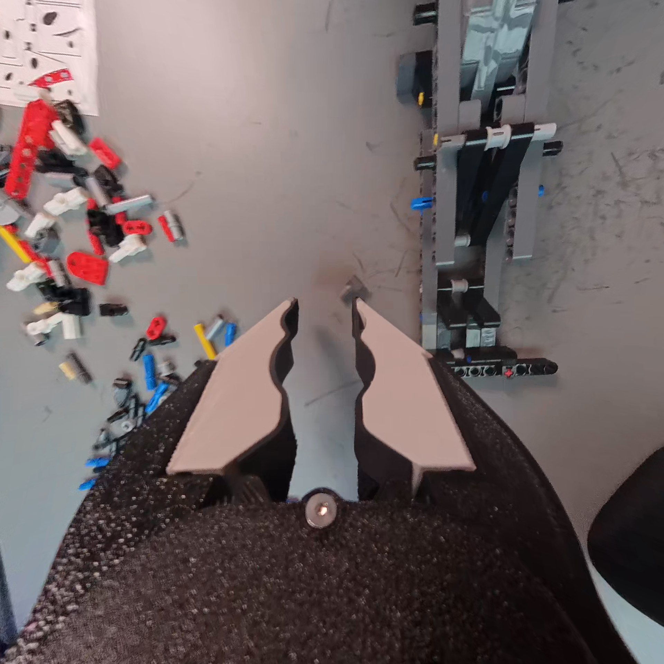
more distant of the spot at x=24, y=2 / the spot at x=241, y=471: the spot at x=24, y=2
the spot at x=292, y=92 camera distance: 15.1 cm
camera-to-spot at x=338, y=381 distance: 17.9 cm
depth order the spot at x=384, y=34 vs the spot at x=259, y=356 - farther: the spot at x=384, y=34
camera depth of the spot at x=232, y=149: 15.9 cm
